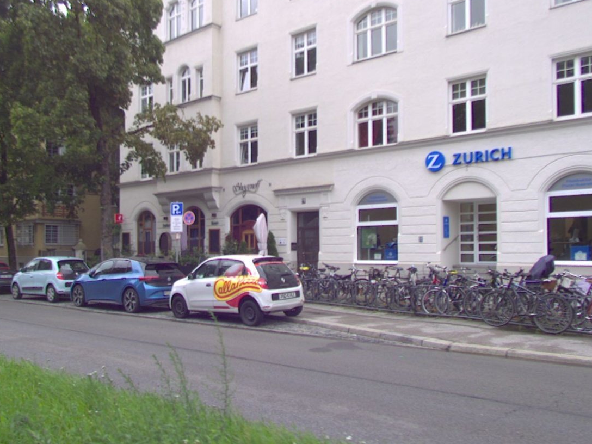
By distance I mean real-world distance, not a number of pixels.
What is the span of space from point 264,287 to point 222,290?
117 cm

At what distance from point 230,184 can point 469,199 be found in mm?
11273

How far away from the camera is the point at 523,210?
722 inches

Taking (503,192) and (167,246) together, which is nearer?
(503,192)

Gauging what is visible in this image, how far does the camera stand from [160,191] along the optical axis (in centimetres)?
2863

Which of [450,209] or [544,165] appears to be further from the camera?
[450,209]

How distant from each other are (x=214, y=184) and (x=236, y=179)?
4.11 feet

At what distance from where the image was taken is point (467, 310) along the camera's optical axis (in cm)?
1171

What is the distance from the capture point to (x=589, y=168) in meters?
17.4

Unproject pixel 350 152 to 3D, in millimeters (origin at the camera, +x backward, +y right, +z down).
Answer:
(-22091, 2148, -2686)

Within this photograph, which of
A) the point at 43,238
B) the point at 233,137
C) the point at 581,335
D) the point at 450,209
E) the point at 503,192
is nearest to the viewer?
the point at 581,335

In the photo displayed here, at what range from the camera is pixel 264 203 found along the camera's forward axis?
978 inches

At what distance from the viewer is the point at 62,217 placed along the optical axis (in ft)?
128

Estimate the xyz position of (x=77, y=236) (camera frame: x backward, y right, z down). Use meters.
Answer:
(-40.02, -16.65, 1.09)

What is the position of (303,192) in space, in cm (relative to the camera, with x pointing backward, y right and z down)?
(-2343, 27, -120)

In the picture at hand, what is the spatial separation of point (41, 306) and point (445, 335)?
44.3 ft

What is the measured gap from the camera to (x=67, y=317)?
1424 cm

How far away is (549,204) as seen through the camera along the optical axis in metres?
18.1

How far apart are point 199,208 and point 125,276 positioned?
12.6 metres

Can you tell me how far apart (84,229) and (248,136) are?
2092 cm

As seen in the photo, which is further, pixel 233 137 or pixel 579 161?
pixel 233 137

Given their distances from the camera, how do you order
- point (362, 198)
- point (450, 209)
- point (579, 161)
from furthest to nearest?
point (362, 198) > point (450, 209) > point (579, 161)

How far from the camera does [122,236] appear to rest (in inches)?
1236
